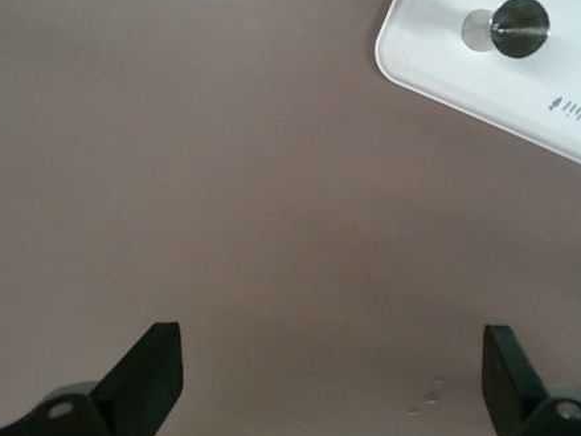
What forward distance along the approach axis separates the fingertips from the shiny conical metal jigger in millimeters? The shiny conical metal jigger lies ahead of the gripper tips, along the gripper axis, by 250 mm.
How far left/right must the TCP travel to sit in line with the shiny conical metal jigger in millimeters? The lateral move that lines the hand up with the shiny conical metal jigger is 127 mm right.
